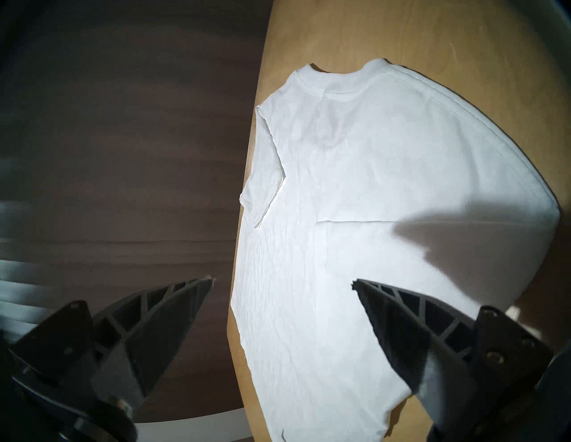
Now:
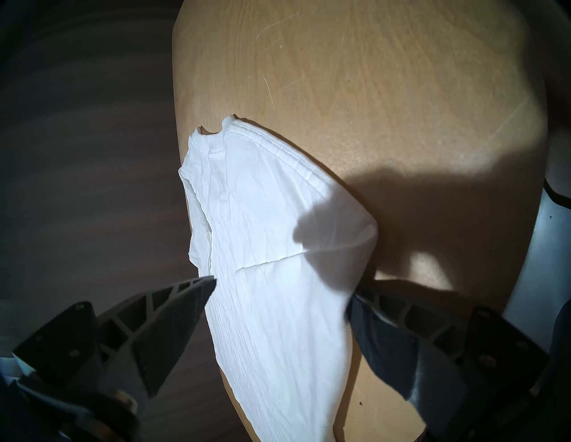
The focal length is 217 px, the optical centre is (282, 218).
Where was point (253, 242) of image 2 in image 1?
[366, 198]
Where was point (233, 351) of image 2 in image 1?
[262, 300]
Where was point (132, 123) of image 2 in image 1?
[203, 51]
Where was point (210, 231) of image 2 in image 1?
[283, 176]
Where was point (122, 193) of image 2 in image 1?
[175, 120]
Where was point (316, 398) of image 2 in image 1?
hidden
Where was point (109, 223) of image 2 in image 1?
[156, 147]
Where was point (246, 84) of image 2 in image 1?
[418, 35]
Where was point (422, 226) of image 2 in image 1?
out of view
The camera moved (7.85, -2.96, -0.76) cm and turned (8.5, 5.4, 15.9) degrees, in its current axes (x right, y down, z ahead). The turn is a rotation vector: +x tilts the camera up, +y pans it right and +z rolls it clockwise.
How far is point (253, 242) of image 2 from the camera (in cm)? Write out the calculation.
In image 1: (366, 198)
Lens distortion: small
Without the rotation = (366, 198) rotated by (-8.5, -5.4, -15.9) degrees = (339, 211)
Shift in x = 339 − 253 = 86 px
Pixels from centre = 339 − 282 = 57 px
Depth = (focal length × move right − pixels from centre × move ahead) ÷ shift = (217 × 7.85 − 57 × (-0.76)) ÷ 86 = (1703.45 − (-43.32)) ÷ 86 = 1746.77 ÷ 86 = 20.3 cm
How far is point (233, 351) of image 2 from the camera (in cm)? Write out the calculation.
In image 1: (262, 300)
Lens distortion: too large to triangulate
Estimated depth ≈ 42.8 cm
